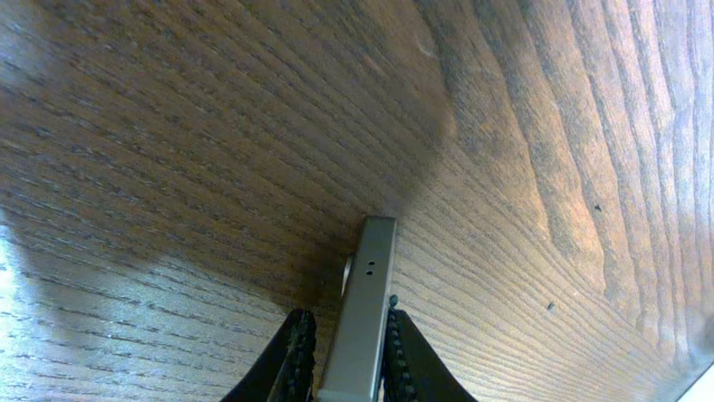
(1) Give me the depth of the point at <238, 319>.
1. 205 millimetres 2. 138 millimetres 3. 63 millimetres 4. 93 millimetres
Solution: 4
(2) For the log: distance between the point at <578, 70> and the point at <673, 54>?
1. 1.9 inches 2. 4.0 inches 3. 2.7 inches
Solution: 1
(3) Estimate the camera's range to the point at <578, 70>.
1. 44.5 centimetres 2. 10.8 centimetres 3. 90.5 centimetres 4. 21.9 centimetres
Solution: 2
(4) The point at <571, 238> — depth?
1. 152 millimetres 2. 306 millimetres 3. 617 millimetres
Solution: 1
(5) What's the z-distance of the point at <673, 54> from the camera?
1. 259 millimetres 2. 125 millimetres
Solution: 2
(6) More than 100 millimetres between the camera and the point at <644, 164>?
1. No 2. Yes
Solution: 2
